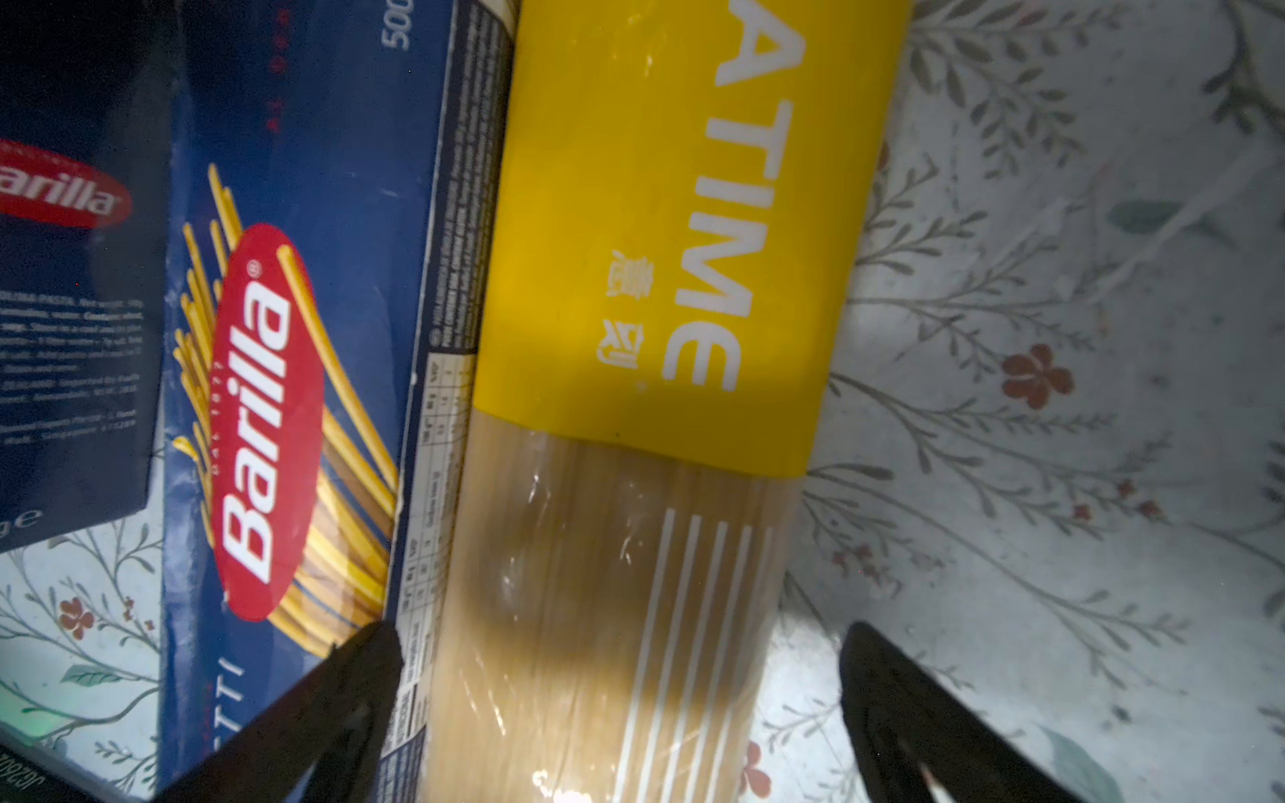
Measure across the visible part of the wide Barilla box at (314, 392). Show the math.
Real span ≈ 7.7 cm
Opposite edges: (164, 385), (469, 401)
Span in pixels = sqrt((469 - 164)^2 + (401 - 385)^2) = 305 px
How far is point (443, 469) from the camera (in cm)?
11.0
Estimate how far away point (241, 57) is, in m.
0.093
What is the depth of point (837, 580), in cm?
11.8
